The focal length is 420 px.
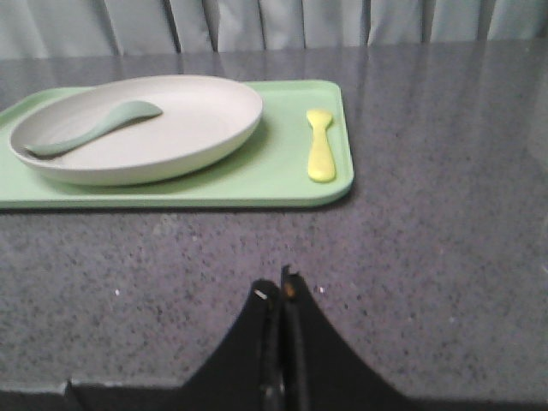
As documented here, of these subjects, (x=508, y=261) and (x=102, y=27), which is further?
(x=102, y=27)

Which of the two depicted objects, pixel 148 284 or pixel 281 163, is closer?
pixel 148 284

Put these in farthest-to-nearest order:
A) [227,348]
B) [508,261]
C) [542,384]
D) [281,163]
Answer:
[281,163], [508,261], [542,384], [227,348]

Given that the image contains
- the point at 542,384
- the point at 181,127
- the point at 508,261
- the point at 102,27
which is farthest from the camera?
the point at 102,27

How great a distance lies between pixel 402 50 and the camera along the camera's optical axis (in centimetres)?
65.1

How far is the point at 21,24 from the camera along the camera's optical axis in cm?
74.0

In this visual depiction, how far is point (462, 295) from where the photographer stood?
224 mm

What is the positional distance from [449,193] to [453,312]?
0.382 ft

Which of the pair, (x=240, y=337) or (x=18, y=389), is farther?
(x=18, y=389)

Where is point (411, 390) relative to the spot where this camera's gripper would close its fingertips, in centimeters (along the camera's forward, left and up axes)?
(6.5, -5.7, -5.1)

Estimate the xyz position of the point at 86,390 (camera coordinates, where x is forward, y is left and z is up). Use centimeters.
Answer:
(19.4, 8.4, -8.9)

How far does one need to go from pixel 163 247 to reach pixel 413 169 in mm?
202

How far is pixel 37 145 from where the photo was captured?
15.13 inches

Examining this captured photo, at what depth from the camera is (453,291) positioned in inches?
8.93

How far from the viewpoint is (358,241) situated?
266 mm

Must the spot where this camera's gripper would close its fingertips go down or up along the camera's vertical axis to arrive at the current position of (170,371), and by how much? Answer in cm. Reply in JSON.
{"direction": "down", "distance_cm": 4.9}

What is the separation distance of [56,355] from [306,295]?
0.165 m

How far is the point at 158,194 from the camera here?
326mm

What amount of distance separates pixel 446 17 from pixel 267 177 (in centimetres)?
51.1

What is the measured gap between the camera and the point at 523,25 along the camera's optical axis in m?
0.663

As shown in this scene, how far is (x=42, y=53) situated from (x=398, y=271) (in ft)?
2.537

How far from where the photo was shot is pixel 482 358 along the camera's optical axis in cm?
19.2

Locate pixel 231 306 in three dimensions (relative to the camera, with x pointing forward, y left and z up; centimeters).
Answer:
(22.8, 2.1, -6.0)

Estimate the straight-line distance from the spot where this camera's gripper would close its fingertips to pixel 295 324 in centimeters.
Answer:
3.0

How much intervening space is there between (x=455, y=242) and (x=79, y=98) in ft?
1.294

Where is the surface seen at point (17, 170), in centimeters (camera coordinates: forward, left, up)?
(37.8, 22.5, 2.2)

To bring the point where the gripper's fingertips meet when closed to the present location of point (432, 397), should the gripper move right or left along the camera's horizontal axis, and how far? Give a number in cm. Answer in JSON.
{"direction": "right", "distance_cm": 6.5}
